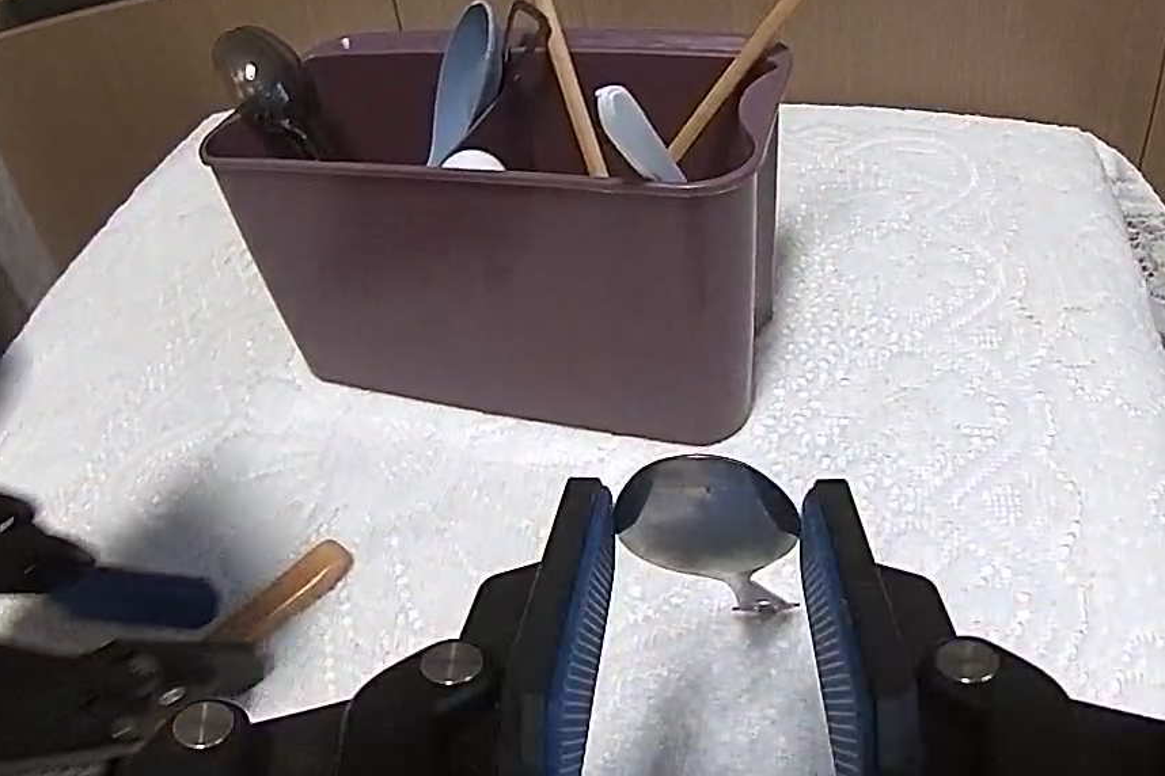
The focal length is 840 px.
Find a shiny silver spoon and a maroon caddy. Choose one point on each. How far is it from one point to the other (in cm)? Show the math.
Shiny silver spoon: pixel (706, 529), depth ≈ 12.4 cm
Maroon caddy: pixel (520, 276), depth ≈ 23.8 cm
Gap across the image ≈ 6.7 cm
Depth gap = 23.8 - 12.4 = 11.4 cm
Total distance = √(gap across the image² + depth gap²) = √(6.7² + 11.4²) = 13.2 cm
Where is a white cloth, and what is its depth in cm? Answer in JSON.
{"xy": [982, 316], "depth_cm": 31.1}
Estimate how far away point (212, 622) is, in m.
0.221
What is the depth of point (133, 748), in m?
0.134
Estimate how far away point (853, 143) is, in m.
0.412
